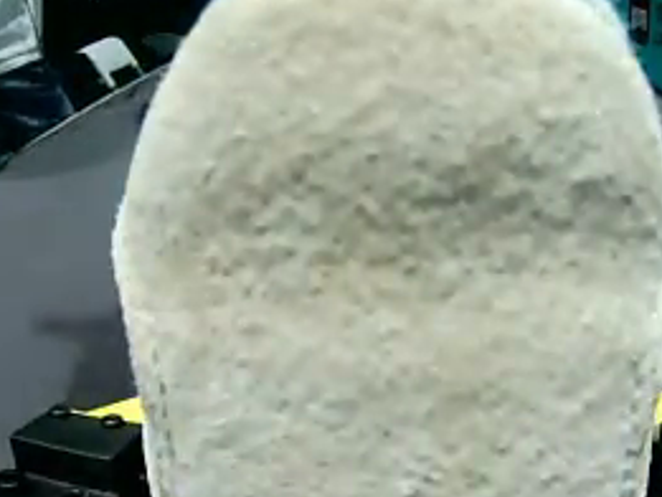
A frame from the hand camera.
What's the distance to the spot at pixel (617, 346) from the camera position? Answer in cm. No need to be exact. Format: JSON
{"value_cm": 5}

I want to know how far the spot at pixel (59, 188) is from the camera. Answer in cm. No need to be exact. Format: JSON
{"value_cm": 35}

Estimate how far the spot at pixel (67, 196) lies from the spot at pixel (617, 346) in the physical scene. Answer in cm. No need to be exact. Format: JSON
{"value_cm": 35}

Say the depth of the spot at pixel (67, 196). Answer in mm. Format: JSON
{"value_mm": 332}

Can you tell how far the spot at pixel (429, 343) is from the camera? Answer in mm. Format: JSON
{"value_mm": 55}

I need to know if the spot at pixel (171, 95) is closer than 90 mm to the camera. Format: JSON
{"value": true}

